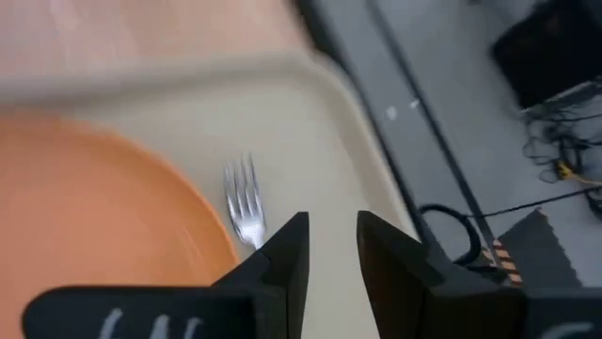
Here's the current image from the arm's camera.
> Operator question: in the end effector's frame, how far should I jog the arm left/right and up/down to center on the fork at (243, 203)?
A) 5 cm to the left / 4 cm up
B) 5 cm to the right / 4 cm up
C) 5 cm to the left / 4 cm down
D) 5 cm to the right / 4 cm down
C
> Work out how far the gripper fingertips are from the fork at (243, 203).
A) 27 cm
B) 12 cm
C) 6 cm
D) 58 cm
B
